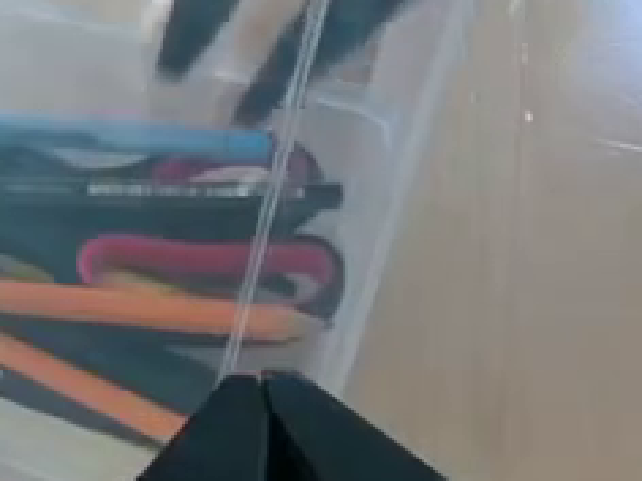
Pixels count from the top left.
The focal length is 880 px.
depth of the spot at column 520, row 433
22.3 centimetres.
How far away from the viewer does the spot at column 401, row 240 sit?
25.6 centimetres.
Which is closer: the spot at column 510, row 33, the spot at column 142, row 444?
The spot at column 142, row 444.
The spot at column 205, row 324 is how far from the camera?
21.0 centimetres.
Check whether the distance from the camera to the spot at column 414, row 447 is below 10 centimetres. True or false?
False.
How far away from the viewer does the spot at column 44, row 354 sit?
20.1 centimetres.
